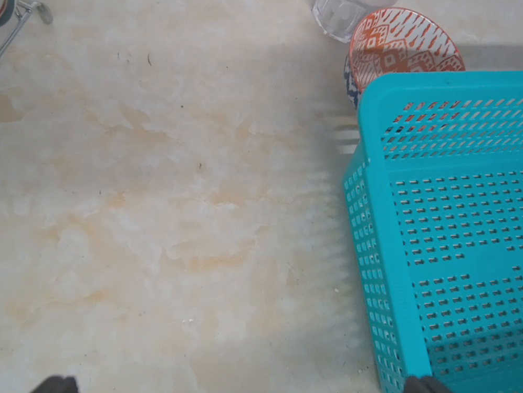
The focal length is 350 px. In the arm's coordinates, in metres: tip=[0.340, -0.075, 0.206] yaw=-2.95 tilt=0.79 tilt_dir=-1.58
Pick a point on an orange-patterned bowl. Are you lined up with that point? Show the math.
Orange-patterned bowl: at (398, 43)
Going straight down, the gripper lands at: (179, 327)
Offset right in the picture ≈ 0.195 m
Offset up in the picture ≈ 0.236 m
Picture right, in the arm's axes = (cos(yaw), sin(yaw)) = (cos(-2.95), sin(-2.95)) = (-0.982, -0.190)
Picture up, in the arm's axes = (-sin(yaw), cos(yaw)) = (0.190, -0.982)
Move = offset right · picture right + offset up · picture up = 0.195 · (-0.982, -0.190) + 0.236 · (0.190, -0.982) = (-0.147, -0.269) m
Target = tip + move = (0.340, -0.075) + (-0.147, -0.269) = (0.193, -0.344) m
Length of the move = √((-0.147)² + (-0.269)²) = 0.307 m
Lined up (within 0.02 m)? 0.307 ≥ 0.02, so no
